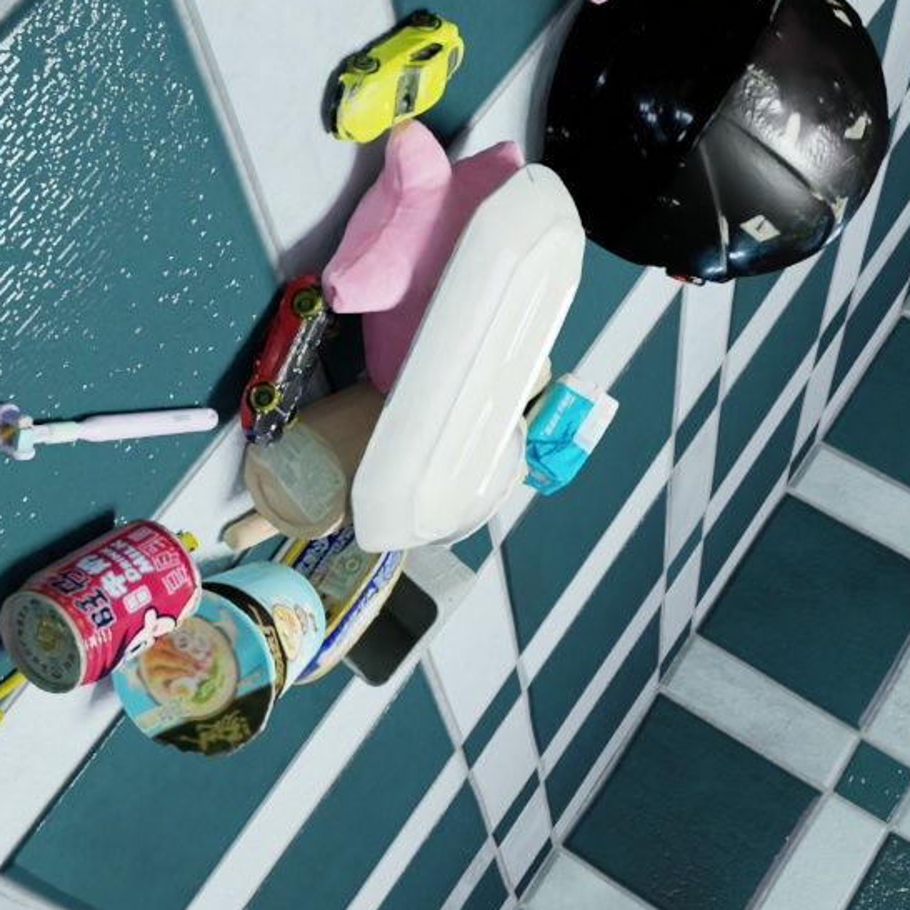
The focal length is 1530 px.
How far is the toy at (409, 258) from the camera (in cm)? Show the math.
Opposite edges: (515, 142), (372, 385)
Physical span: about 17.4 cm
Span in pixels = sqrt((515 - 372)^2 + (385 - 142)^2) = 282 px
Distance from the camera = focal length * physical span / span in pixels = 1530 * 17.4 / 282 = 94.4 cm
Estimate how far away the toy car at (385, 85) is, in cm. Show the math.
Opposite edges: (324, 127), (460, 34)
Physical span: about 9.2 cm
Span in pixels = sqrt((460 - 324)^2 + (127 - 34)^2) = 165 px
Distance from the camera = focal length * physical span / span in pixels = 1530 * 9.2 / 165 = 85.3 cm
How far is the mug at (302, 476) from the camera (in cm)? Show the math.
Opposite edges: (368, 382), (225, 543)
Physical span: about 14.0 cm
Span in pixels = sqrt((368 - 225)^2 + (543 - 382)^2) = 215 px
Distance from the camera = focal length * physical span / span in pixels = 1530 * 14.0 / 215 = 99.6 cm
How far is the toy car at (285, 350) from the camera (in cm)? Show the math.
Opposite edges: (317, 277), (254, 445)
Physical span: about 10.6 cm
Span in pixels = sqrt((317 - 254)^2 + (445 - 277)^2) = 179 px
Distance from the camera = focal length * physical span / span in pixels = 1530 * 10.6 / 179 = 90.6 cm
